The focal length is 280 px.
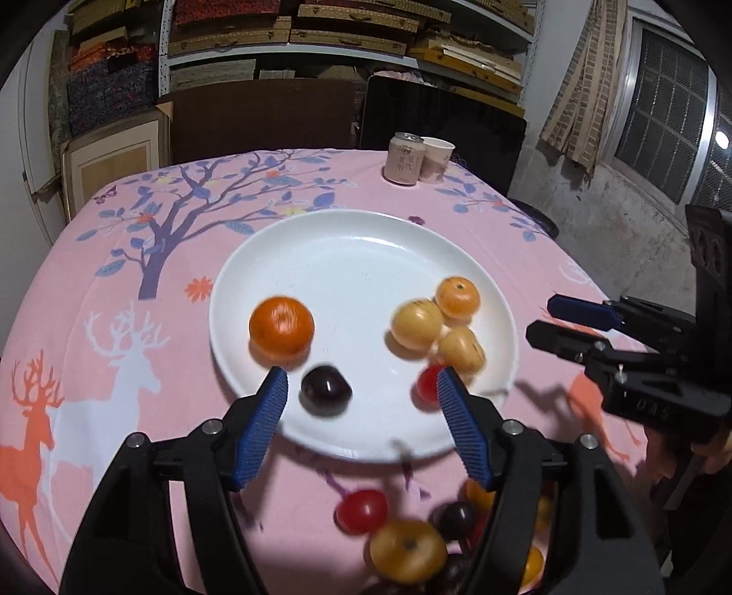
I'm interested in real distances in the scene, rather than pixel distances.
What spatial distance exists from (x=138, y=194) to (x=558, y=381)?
26.11 inches

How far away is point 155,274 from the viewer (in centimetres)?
24.3

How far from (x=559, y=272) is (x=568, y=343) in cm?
31.3

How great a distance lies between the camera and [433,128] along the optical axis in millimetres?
1151

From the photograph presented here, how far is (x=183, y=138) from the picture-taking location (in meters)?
0.895

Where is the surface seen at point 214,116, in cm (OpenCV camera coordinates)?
(-63.8, -79.9, 89.8)

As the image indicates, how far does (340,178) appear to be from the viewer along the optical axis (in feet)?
1.495

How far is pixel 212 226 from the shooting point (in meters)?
0.310

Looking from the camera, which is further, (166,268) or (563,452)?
(166,268)

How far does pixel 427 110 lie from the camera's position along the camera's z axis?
1.076 meters

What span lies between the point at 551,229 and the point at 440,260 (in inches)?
53.51

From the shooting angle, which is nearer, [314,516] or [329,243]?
[314,516]

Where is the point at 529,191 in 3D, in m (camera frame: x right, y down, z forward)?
(1.048, -0.689, 1.436)

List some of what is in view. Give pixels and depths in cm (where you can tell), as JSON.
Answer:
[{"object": "red tomato", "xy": [427, 384], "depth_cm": 17.8}, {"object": "persimmon", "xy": [457, 297], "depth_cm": 23.9}, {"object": "white plate", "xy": [366, 238], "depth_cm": 31.0}, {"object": "dark plum", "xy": [325, 391], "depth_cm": 16.4}, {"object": "amber fruit", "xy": [407, 544]}]

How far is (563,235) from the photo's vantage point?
1280mm

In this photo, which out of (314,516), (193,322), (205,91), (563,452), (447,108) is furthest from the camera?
(447,108)

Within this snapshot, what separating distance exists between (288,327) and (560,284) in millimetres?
381

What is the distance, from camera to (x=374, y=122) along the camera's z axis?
1077mm
